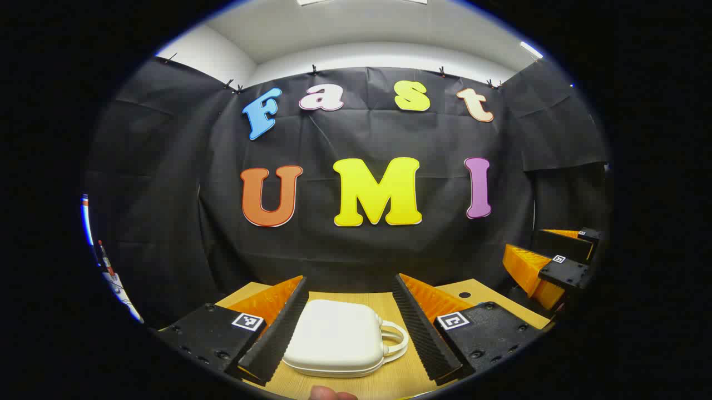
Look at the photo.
depth gap the point at column 479, row 272 vs the point at column 473, row 288 (mm): 89
the point at column 343, row 122 observed depth (mm): 687
d(the point at column 219, row 284, the point at column 374, row 257) (mm): 820
